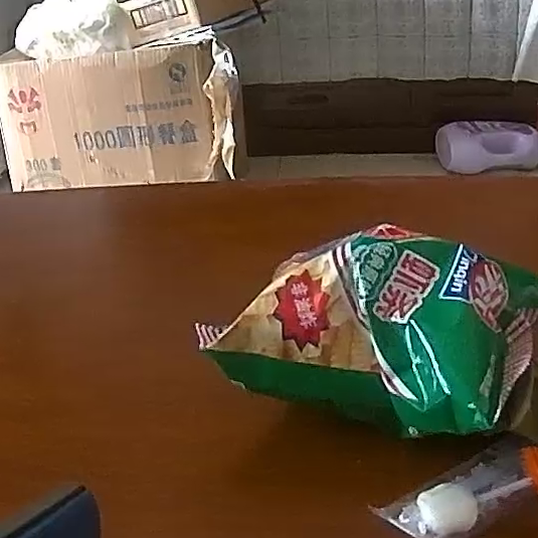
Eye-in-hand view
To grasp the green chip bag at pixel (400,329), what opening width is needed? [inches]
4.2in
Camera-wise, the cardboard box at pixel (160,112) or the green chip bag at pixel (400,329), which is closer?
the green chip bag
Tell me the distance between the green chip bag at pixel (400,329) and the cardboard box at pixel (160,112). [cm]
123.5cm
